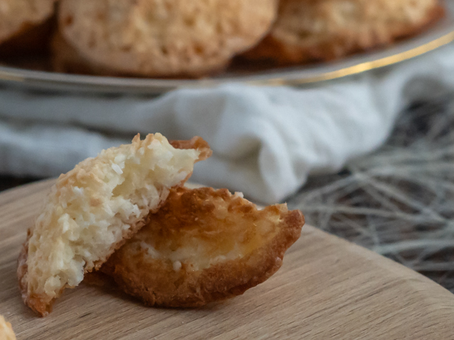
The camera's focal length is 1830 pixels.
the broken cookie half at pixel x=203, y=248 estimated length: 4.9 cm
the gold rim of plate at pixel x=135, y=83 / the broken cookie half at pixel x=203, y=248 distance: 10.7 cm
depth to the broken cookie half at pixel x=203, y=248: 43.5 cm
